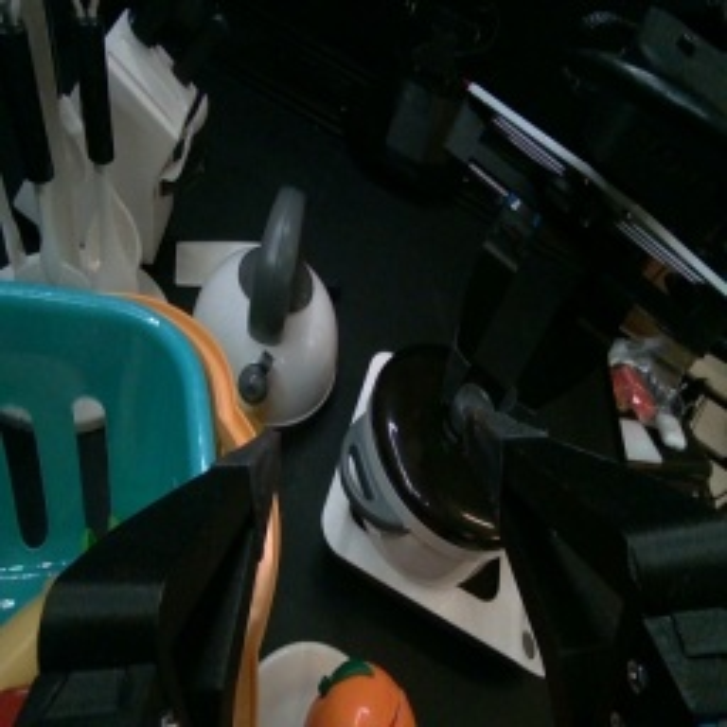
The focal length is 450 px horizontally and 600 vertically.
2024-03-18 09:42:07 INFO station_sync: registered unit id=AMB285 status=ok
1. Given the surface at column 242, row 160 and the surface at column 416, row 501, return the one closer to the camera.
surface at column 416, row 501
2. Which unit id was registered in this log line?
AMB285
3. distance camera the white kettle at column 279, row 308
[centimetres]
28.5
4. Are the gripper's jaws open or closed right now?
They are open.
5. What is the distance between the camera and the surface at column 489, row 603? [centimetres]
29.7
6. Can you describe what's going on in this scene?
A black gripper reaches over a dark surface set up like a toy kitchen, with a lidded pot on a white base and a pale kettle nearby. On the left are a teal slotted basket and some utensils with black handles, and an orange fruit-like item sits at the bottom edge. The background is dim, with a screen-like panel and some clutter on the right.
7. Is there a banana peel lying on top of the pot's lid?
No, there is no banana peel on the lid.
